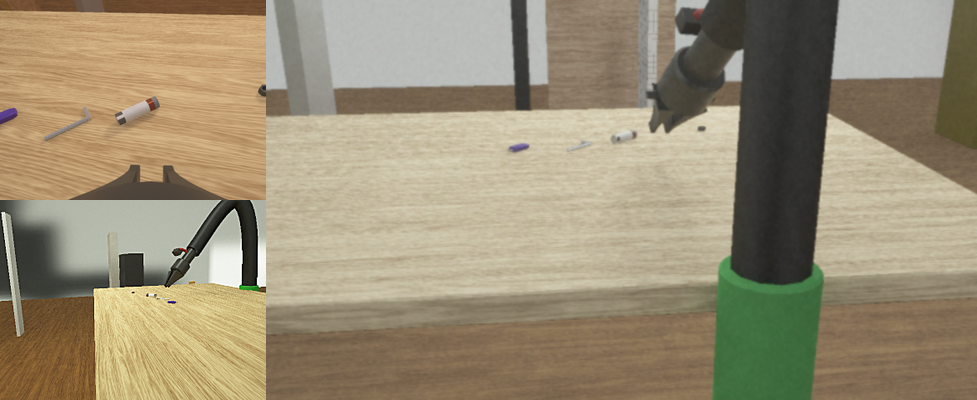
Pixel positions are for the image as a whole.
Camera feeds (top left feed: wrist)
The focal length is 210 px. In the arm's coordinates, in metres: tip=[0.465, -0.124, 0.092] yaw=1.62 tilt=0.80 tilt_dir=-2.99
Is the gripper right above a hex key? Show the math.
Hex key: at (71, 125)
Where the gripper would land if lowered straight down: (155, 195)
Offset right in the picture: about -0.094 m
Offset up in the picture: about 0.075 m
Picture right, in the arm's axes = (cos(yaw), sin(yaw)) = (cos(1.62), sin(1.62)) = (-0.049, 0.999)
Picture up, in the arm's axes = (-sin(yaw), cos(yaw)) = (-0.999, -0.049)
Move = offset right * picture right + offset up * picture up = -0.094 * (-0.049, 0.999) + 0.075 * (-0.999, -0.049) = (-0.070, -0.098) m
Goal = tip + move = (0.465, -0.124) + (-0.070, -0.098) = (0.395, -0.222) m
Distance to move = sqrt((-0.070)^2 + (-0.098)^2) = 0.120 m
Lined up (within 0.02 m)? 0.120 >= 0.02, so no
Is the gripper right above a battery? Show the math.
Battery: at (137, 110)
Where the gripper would land if lowered straight down: (155, 195)
Offset right in the picture: about -0.020 m
Offset up in the picture: about 0.084 m
Picture right, in the arm's axes = (cos(yaw), sin(yaw)) = (cos(1.62), sin(1.62)) = (-0.049, 0.999)
Picture up, in the arm's axes = (-sin(yaw), cos(yaw)) = (-0.999, -0.049)
Move = offset right * picture right + offset up * picture up = -0.020 * (-0.049, 0.999) + 0.084 * (-0.999, -0.049) = (-0.083, -0.024) m
Goal = tip + move = (0.465, -0.124) + (-0.083, -0.024) = (0.382, -0.148) m
Distance to move = sqrt((-0.083)^2 + (-0.024)^2) = 0.086 m
Lined up (within 0.02 m)? 0.086 >= 0.02, so no
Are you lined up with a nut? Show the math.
Nut: at (265, 88)
Where the gripper would land if lowered straight down: (155, 195)
Offset right in the picture: about 0.128 m
Offset up in the picture: about 0.116 m
Picture right, in the arm's axes = (cos(yaw), sin(yaw)) = (cos(1.62), sin(1.62)) = (-0.049, 0.999)
Picture up, in the arm's axes = (-sin(yaw), cos(yaw)) = (-0.999, -0.049)
Move = offset right * picture right + offset up * picture up = 0.128 * (-0.049, 0.999) + 0.116 * (-0.999, -0.049) = (-0.122, 0.122) m
Goal = tip + move = (0.465, -0.124) + (-0.122, 0.122) = (0.343, -0.002) m
Distance to move = sqrt((-0.122)^2 + 0.122^2) = 0.173 m
Lined up (within 0.02 m)? 0.173 >= 0.02, so no
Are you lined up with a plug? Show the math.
Plug: at (0, 118)
Where the gripper would land if lowered straight down: (155, 195)
Offset right in the picture: about -0.184 m
Offset up in the picture: about 0.088 m
Picture right, in the arm's axes = (cos(yaw), sin(yaw)) = (cos(1.62), sin(1.62)) = (-0.049, 0.999)
Picture up, in the arm's axes = (-sin(yaw), cos(yaw)) = (-0.999, -0.049)
Move = offset right * picture right + offset up * picture up = -0.184 * (-0.049, 0.999) + 0.088 * (-0.999, -0.049) = (-0.079, -0.188) m
Goal = tip + move = (0.465, -0.124) + (-0.079, -0.188) = (0.386, -0.312) m
Distance to move = sqrt((-0.079)^2 + (-0.188)^2) = 0.204 m
Lined up (within 0.02 m)? 0.204 >= 0.02, so no
